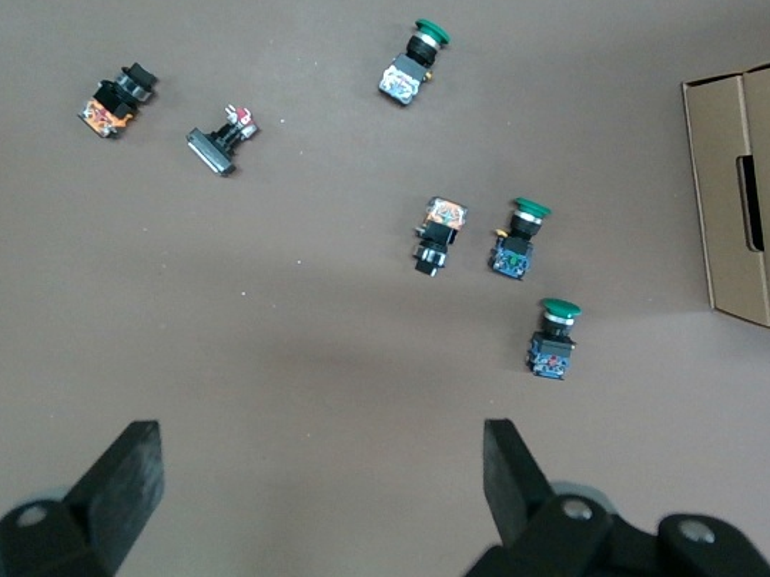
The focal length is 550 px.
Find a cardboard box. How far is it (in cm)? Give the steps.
Position in the image: (749, 117)
Opposite edges: (747, 71), (747, 318)
Size in the image = 318 − 71 = 247 px
Physical size ≈ 23.1 cm
Depth = focal length × physical size ÷ size in the image = 550 × 23.1 ÷ 247 = 51.4 cm
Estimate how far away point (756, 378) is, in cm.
59.4
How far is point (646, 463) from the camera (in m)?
0.604
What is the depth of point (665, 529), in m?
0.098
